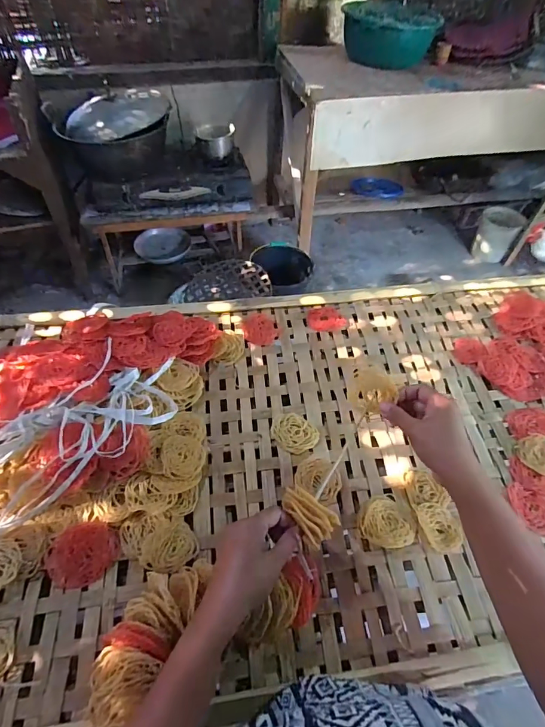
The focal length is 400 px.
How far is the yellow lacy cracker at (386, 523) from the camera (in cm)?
53.2
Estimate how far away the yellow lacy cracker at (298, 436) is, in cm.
61.4
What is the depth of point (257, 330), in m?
0.739
